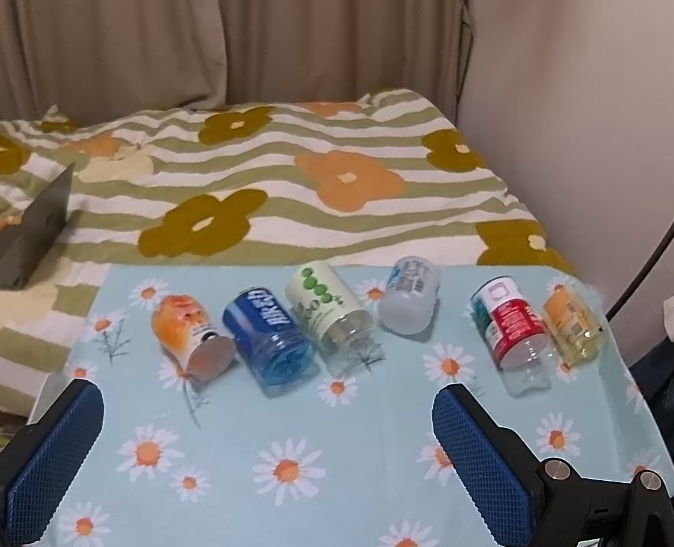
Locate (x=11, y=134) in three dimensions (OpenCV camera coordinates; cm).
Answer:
(-115.9, -52.2, 99.7)

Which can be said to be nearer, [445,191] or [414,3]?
[445,191]

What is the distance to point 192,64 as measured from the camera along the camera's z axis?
126.8 centimetres

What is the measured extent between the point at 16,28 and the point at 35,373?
57.01 inches

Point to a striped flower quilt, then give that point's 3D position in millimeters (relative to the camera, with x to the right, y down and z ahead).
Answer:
[246,201], at (-208, -169, 887)

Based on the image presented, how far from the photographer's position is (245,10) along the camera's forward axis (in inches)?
48.36

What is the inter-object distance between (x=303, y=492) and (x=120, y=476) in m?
0.172

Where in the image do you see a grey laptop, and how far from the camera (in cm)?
[31,240], 66.2 cm

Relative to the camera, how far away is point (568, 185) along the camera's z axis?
37.58 inches

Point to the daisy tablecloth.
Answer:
(285, 467)

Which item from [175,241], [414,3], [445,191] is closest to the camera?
[175,241]

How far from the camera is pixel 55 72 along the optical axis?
1.193 m

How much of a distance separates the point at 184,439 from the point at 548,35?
1289mm

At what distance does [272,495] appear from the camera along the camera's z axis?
30.5 cm

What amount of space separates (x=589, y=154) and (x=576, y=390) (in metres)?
0.737

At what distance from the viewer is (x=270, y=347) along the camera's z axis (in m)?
0.357

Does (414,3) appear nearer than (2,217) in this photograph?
No

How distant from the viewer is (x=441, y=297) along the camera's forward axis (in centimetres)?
49.7

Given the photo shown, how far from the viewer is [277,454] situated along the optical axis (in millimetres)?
335

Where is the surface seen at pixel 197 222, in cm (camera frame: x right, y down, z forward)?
(-31.9, -11.8, 86.3)
